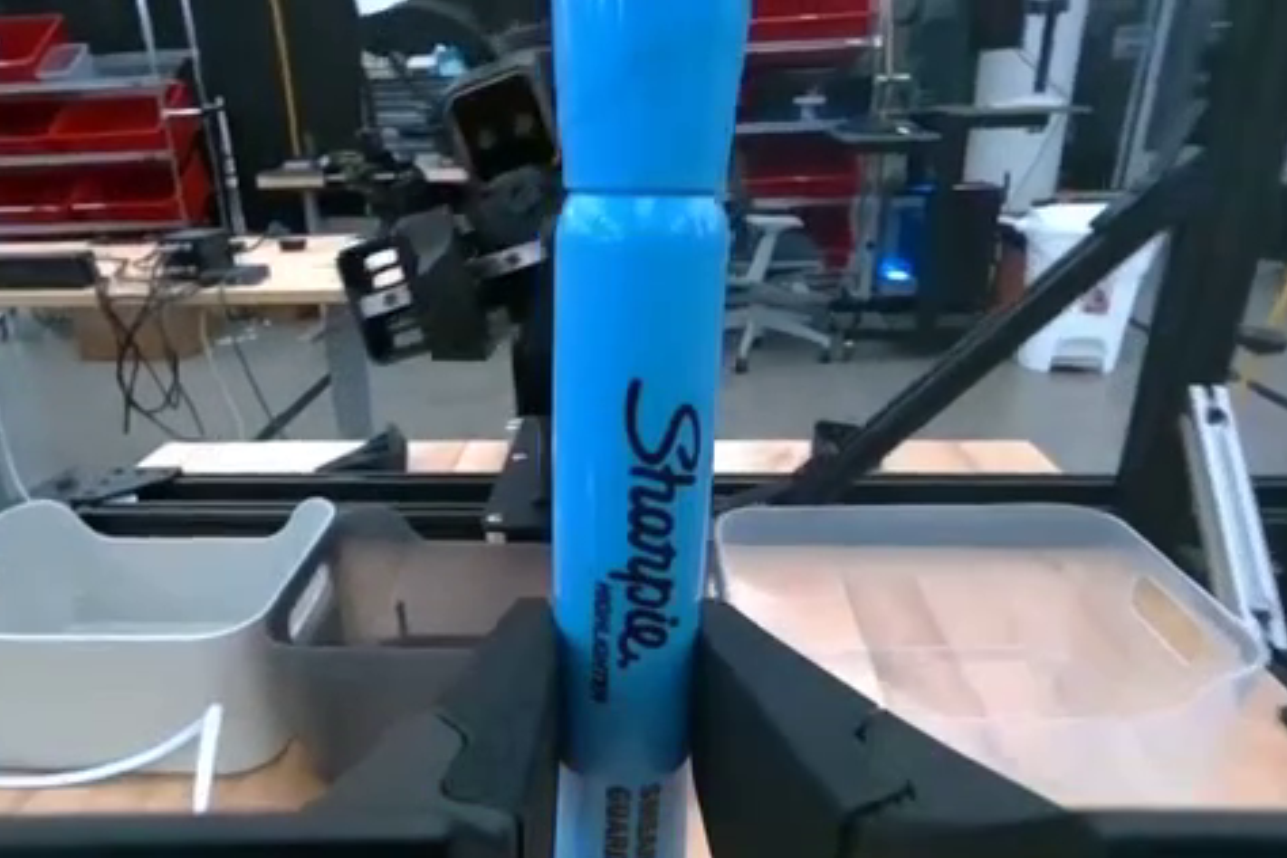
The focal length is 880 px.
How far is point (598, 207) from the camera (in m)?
0.08
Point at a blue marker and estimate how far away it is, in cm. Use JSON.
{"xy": [639, 405], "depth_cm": 8.2}
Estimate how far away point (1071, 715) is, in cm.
41.6
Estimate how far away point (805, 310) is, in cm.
367.3
